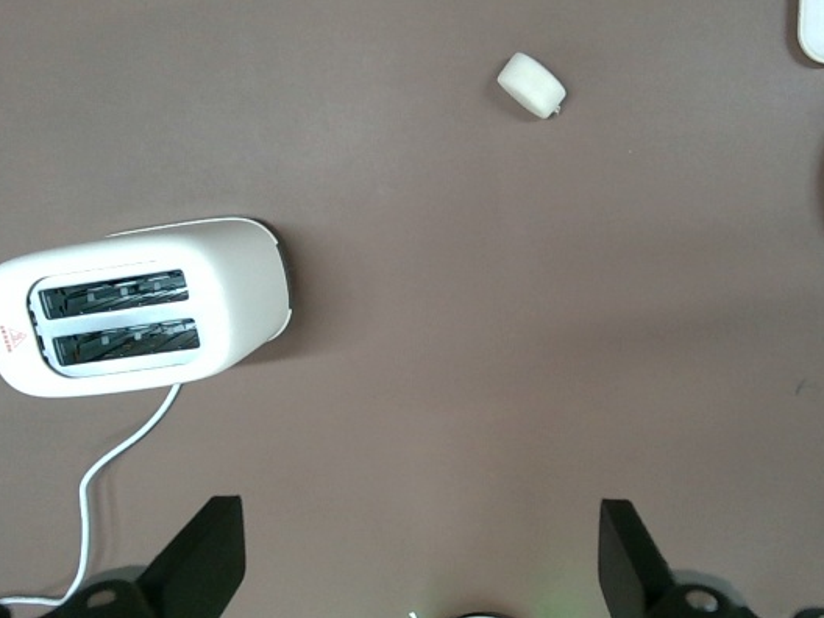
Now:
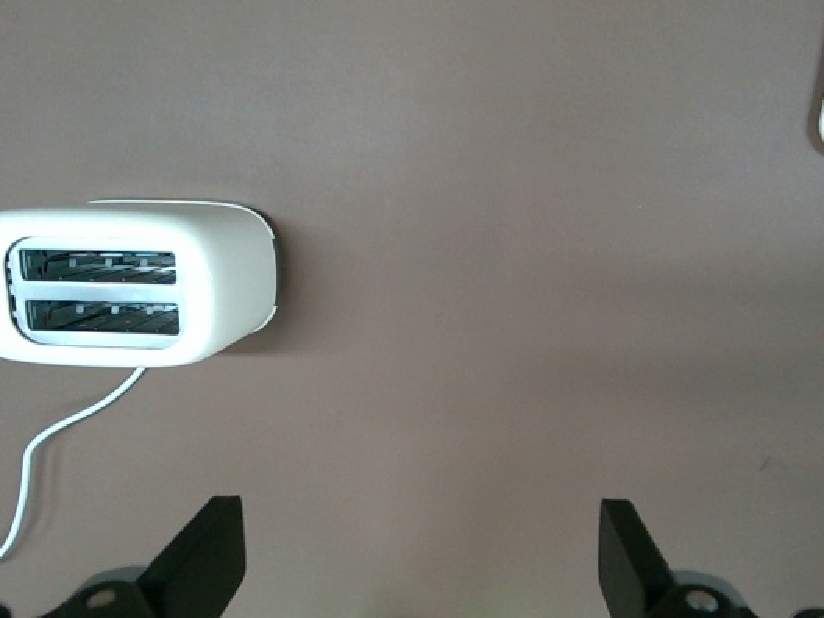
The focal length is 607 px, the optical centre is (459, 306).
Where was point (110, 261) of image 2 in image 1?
[125, 290]
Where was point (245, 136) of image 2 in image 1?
[234, 150]
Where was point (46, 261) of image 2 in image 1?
[65, 299]
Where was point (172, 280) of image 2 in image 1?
[185, 297]
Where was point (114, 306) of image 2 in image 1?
[137, 333]
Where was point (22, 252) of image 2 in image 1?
[41, 293]
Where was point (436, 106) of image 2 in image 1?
[412, 88]
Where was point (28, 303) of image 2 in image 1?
[56, 341]
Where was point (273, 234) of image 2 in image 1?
[277, 240]
